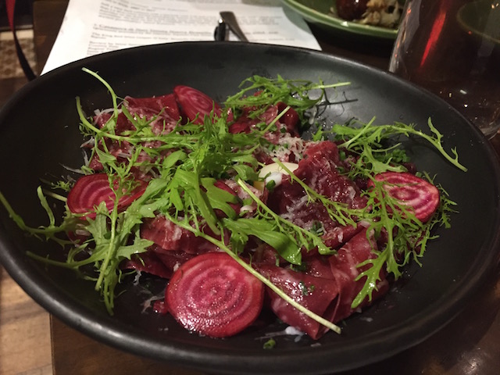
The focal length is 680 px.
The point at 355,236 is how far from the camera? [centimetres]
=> Roughly 36.2 cm.
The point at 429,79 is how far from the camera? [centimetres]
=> Roughly 47.0 cm.
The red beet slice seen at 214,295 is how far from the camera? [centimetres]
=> Roughly 33.2 cm.
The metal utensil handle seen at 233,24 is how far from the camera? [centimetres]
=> Roughly 58.4 cm.
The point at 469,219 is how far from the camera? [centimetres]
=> Roughly 37.1 cm.
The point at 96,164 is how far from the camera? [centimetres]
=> Roughly 39.0 cm.
